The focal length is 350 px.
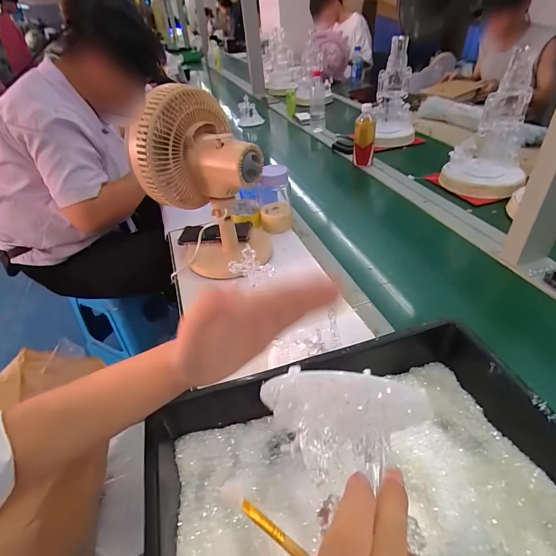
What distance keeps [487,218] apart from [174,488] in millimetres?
900

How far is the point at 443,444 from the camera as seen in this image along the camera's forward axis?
1.343 ft

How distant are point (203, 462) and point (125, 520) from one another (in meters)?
0.663

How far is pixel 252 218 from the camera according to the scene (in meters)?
0.854

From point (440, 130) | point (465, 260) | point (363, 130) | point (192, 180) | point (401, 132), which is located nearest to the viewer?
point (192, 180)

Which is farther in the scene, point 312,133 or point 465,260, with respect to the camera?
point 312,133

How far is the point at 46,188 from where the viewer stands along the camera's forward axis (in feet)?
2.741

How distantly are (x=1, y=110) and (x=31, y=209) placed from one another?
22.7 centimetres

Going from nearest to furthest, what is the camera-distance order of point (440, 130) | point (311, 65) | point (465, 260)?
point (465, 260), point (440, 130), point (311, 65)

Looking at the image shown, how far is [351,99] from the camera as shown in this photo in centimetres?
199.1

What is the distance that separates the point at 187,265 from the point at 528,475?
65.2 cm

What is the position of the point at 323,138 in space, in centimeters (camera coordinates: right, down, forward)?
(20.2, -62.6, 155.0)

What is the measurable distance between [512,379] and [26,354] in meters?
1.028

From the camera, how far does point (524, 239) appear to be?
66.3 centimetres

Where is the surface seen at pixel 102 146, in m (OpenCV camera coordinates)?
(-0.452, -0.339, 0.890)

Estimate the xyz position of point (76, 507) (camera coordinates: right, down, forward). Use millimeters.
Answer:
(-426, 483, 729)

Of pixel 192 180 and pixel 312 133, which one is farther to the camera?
pixel 312 133

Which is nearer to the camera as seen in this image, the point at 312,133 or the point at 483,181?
the point at 483,181

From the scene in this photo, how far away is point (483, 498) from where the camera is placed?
367mm

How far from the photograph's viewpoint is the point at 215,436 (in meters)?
0.435

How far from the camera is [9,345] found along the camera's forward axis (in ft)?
6.396

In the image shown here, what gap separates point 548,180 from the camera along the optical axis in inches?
23.24

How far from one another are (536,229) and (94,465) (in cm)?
105.4
